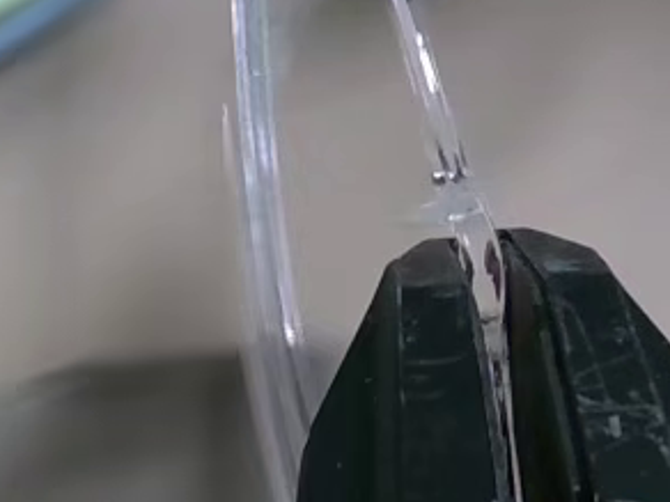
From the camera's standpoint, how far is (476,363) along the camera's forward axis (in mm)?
73

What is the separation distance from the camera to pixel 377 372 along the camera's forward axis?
2.88 inches

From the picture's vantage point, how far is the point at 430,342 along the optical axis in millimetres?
75

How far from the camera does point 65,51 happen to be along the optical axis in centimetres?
21.7

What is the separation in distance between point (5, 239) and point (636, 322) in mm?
165

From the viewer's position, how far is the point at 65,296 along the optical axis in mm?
203

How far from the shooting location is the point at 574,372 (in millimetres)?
70

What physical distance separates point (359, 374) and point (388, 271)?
0.01 metres

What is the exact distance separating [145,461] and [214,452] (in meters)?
0.01

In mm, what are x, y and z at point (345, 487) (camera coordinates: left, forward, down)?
(-1, 66, 17)

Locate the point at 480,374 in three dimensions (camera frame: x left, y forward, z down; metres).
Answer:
(-0.011, 0.071, 0.010)

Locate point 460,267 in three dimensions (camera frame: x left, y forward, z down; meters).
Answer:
(-0.012, 0.085, 0.001)

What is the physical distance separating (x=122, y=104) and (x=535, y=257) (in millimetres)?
149

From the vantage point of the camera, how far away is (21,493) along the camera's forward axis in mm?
191

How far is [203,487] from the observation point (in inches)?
7.49

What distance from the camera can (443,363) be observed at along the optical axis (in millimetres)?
72

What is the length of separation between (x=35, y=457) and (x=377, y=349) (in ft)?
0.46
